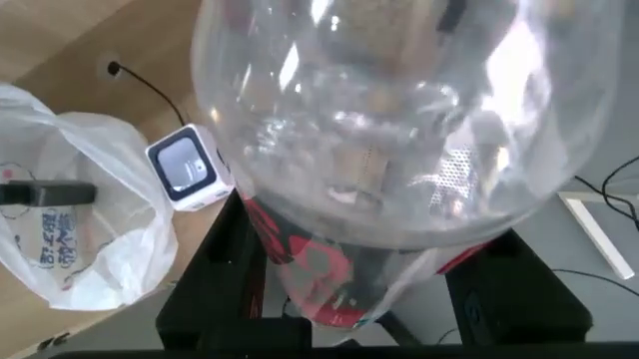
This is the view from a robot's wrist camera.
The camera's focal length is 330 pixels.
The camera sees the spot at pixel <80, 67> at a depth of 58.0 cm.
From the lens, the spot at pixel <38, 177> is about 56.9 cm away.
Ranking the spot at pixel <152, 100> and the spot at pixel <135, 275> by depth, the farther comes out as the spot at pixel <152, 100>.
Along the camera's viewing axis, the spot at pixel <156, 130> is 55.3 cm out.
